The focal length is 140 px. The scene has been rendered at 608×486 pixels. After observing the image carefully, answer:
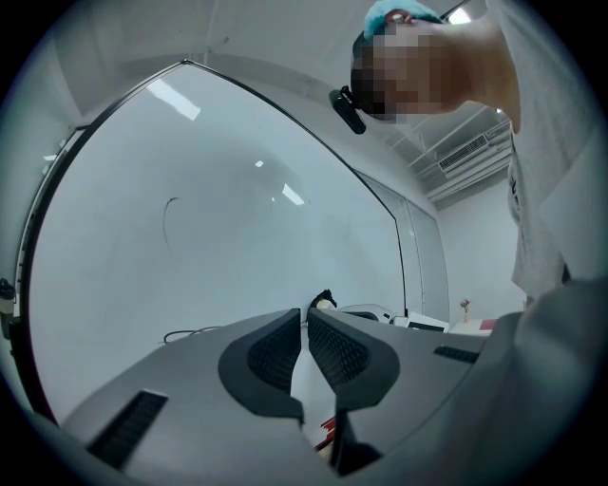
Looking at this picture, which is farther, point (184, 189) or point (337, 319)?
point (184, 189)

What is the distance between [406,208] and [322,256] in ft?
5.94

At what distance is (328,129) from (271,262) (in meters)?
1.66

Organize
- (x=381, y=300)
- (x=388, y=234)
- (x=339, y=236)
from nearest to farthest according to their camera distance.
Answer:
(x=339, y=236), (x=381, y=300), (x=388, y=234)

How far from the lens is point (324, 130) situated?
4.117 feet

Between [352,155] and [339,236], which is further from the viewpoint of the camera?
[352,155]

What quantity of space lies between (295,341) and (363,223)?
1.459ft

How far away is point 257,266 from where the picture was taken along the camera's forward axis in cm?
20.0

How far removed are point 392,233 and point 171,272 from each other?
2.861ft

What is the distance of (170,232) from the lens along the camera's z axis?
0.13 m

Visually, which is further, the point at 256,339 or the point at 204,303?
the point at 204,303

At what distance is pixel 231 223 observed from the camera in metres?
0.18

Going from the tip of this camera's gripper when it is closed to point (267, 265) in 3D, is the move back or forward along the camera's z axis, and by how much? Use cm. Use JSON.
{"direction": "forward", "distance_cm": 10.0}

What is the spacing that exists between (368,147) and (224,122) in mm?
1889

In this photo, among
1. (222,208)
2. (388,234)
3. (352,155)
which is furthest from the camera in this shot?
(352,155)

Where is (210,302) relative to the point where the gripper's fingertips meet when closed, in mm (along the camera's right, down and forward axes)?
(-120, 20, 37)

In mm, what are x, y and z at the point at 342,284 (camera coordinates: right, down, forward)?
(91, 100, 322)

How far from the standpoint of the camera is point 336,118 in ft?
4.75

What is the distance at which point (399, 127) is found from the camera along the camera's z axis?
1.53 m

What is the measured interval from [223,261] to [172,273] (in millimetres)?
63

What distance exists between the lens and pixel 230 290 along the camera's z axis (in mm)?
167

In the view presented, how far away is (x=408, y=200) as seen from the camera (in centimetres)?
162.5

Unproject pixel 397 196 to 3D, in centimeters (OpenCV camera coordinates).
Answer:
(115.2, -56.4, 153.8)

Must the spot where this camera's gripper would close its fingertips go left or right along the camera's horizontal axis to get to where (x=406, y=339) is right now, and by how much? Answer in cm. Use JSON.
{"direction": "right", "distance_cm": 4.4}

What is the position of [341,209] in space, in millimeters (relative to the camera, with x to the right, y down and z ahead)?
(104, -90, 383)

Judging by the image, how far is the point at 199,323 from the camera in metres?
0.13

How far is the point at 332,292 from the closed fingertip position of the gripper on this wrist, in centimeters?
20.0
